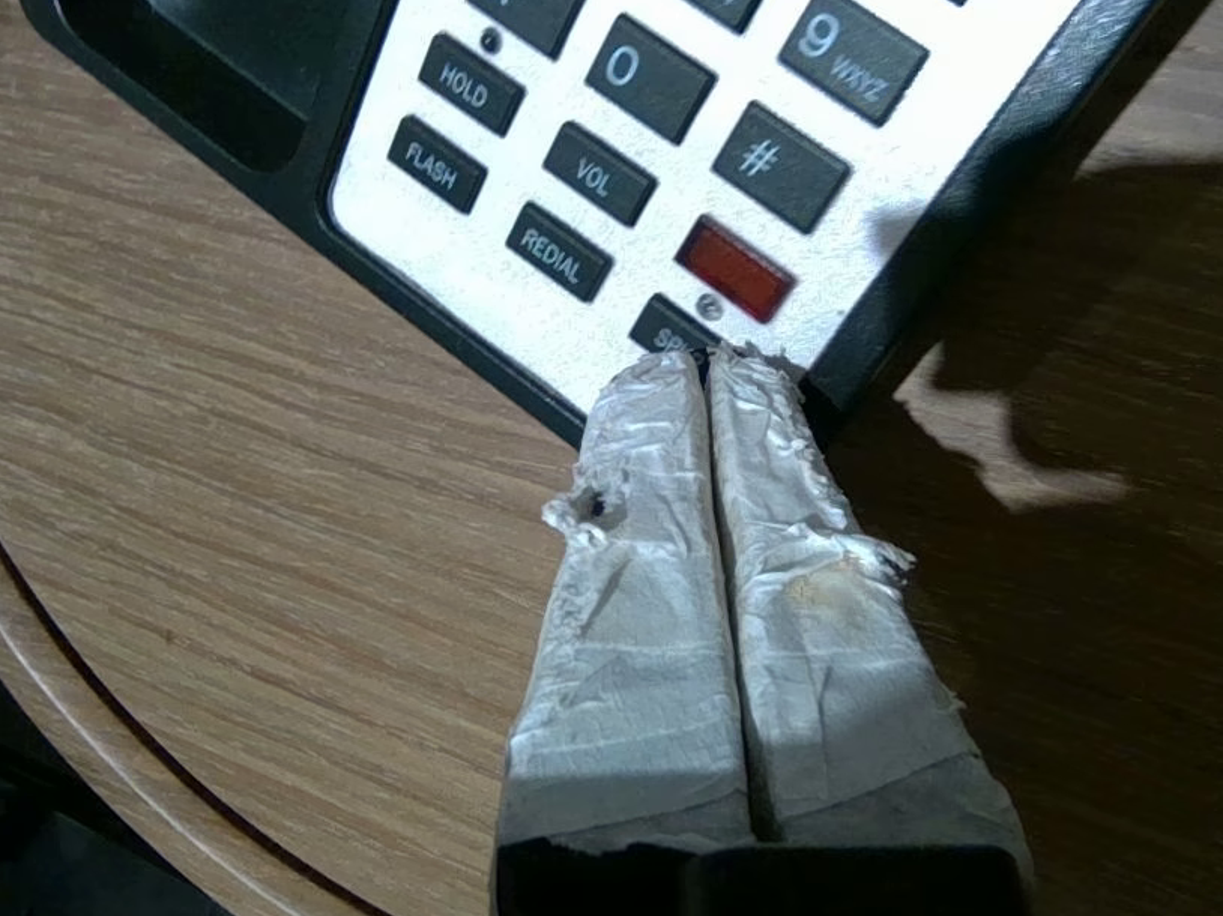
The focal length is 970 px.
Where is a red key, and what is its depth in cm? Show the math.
Pixel: (733, 269)
Edge pixels: (689, 235), (781, 304)
Apparent span = sqrt((781 - 689)**2 + (304 - 235)**2) = 115 px
True span ~ 1.4 cm
Depth = focal length * true span / apparent span = 970 * 1.4 / 115 = 11.8 cm
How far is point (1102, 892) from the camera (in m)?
0.153
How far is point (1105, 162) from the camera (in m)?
0.131
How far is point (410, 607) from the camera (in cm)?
18.7
